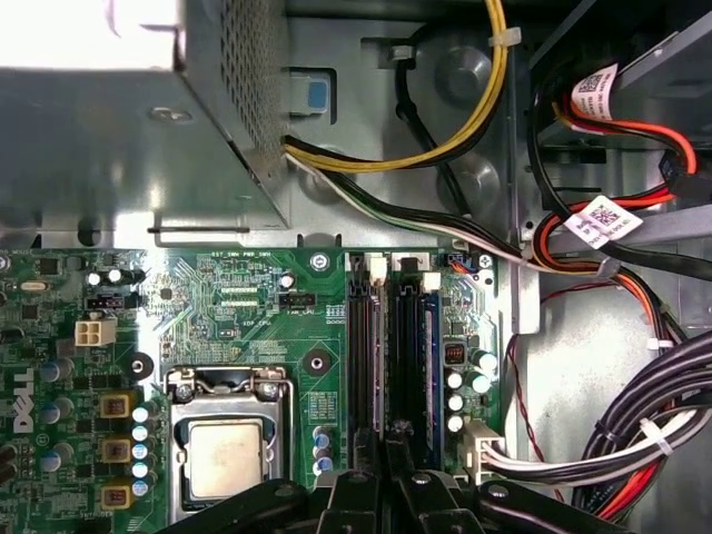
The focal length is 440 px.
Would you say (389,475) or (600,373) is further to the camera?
(600,373)

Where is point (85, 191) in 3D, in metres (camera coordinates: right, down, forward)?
(-0.071, -0.021, 0.115)

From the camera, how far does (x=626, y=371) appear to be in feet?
0.710

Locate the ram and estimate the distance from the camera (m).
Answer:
(392, 356), 0.178 m

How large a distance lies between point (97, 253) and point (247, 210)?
0.272 ft

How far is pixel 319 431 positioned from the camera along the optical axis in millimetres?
189

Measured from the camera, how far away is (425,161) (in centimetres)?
15.8

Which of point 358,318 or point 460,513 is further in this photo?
point 358,318

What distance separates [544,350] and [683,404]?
0.235 feet

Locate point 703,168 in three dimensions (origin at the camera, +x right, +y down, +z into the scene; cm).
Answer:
(9.9, -3.0, 12.3)

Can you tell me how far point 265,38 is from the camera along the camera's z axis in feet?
0.397

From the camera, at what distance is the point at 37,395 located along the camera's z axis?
18.1cm

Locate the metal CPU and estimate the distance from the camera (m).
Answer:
(225, 456), 0.181 m

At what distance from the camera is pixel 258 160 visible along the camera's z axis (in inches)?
4.22

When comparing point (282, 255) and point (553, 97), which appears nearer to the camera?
point (553, 97)

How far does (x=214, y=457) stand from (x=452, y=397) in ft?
0.332

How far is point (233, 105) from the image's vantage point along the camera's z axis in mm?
77

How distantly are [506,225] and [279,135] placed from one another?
0.113 metres

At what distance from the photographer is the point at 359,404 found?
6.89 inches
